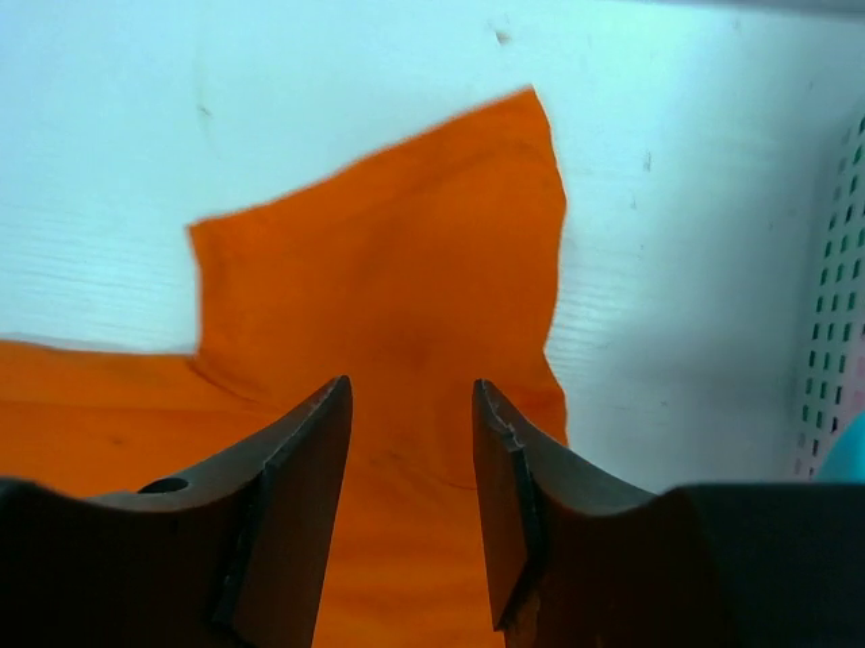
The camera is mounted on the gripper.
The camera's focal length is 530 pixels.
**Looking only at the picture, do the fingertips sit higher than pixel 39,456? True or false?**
True.

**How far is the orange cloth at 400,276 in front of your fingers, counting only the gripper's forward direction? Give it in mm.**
80 millimeters from the fingertips.

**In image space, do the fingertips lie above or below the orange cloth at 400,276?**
The fingertips appear below the orange cloth at 400,276 in the picture.

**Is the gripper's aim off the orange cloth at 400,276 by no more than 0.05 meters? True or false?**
true

